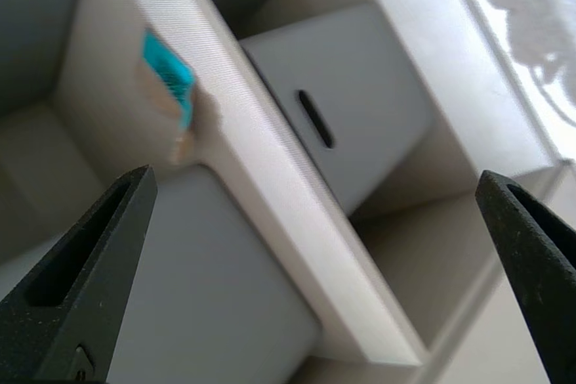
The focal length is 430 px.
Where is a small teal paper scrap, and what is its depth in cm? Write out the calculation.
Pixel: (163, 60)
Edge pixels: (150, 32), (192, 113)
Span in the image = sqrt((192 - 150)**2 + (113 - 32)**2) = 91 px
Real span ~ 8.4 cm
Depth = focal length * real span / span in the image = 430 * 8.4 / 91 = 39.7 cm
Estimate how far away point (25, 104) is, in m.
0.618
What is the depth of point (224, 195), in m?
0.444
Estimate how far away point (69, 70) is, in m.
0.555
